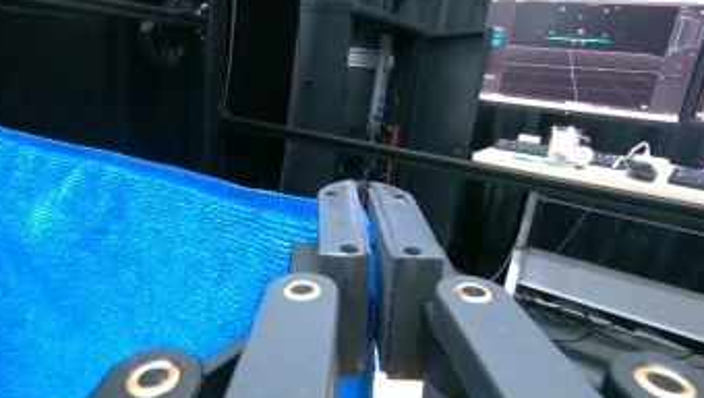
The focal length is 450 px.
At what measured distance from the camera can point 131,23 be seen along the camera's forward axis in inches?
52.11

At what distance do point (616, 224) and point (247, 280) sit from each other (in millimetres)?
1981

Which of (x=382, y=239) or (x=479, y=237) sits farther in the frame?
(x=479, y=237)

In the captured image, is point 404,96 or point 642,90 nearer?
point 642,90

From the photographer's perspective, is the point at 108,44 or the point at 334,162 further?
the point at 334,162

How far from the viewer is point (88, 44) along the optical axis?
4.065ft

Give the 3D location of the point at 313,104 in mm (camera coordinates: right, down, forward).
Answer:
(-147, -352, 1688)

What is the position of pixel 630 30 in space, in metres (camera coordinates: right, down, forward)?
(0.827, -0.503, 1.394)

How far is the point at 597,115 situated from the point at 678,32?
0.294 metres

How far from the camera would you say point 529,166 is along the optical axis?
1.212 m

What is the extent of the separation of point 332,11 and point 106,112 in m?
0.825

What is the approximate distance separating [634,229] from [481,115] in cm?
75.0

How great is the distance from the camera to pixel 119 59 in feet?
4.356

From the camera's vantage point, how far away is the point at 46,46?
114.7 centimetres

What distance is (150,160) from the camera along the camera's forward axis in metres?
1.506

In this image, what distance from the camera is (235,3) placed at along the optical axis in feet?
4.874

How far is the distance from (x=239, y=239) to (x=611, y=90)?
1585 mm

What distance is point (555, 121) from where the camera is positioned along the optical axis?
1858mm

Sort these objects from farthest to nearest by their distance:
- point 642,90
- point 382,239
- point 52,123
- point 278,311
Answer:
point 642,90 → point 52,123 → point 382,239 → point 278,311

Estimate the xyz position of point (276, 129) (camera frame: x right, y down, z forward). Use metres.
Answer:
(-0.245, -0.222, 1.437)

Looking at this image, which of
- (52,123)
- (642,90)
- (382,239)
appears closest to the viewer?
(382,239)

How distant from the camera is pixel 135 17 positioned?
4.147 ft

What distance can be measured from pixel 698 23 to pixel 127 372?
5.601 feet
